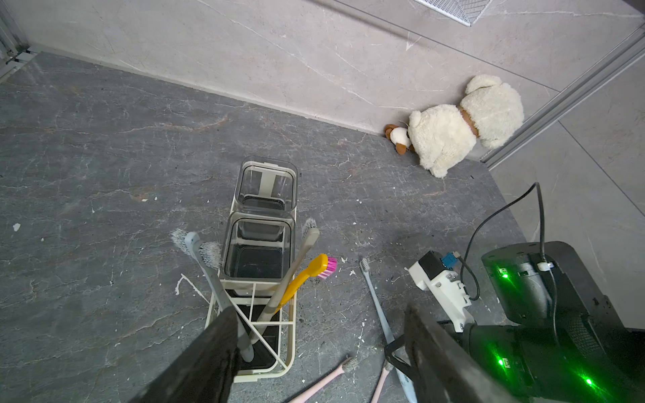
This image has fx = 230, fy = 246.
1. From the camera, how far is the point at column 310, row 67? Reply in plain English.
It's 50 centimetres away.
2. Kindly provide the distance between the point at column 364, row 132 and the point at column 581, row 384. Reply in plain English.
That's roughly 52 centimetres.
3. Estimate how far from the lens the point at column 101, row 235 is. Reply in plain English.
Roughly 30 centimetres from the viewpoint.
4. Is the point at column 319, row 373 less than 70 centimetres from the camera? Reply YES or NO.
YES
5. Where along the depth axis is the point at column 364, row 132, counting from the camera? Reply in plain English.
It's about 60 centimetres away.
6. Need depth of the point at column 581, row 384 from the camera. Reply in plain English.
I'd say 18 centimetres.
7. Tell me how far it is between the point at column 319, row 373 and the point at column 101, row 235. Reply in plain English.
~34 centimetres
